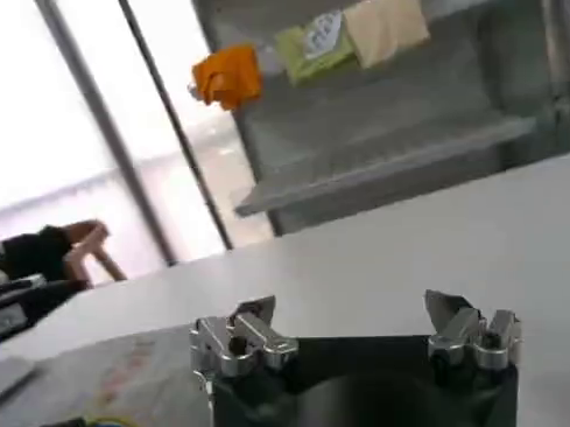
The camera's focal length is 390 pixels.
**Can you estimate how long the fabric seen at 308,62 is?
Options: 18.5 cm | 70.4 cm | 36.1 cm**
18.5 cm

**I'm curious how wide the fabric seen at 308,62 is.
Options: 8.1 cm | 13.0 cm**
13.0 cm

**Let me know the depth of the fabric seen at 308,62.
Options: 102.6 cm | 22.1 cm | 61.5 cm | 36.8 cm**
102.6 cm

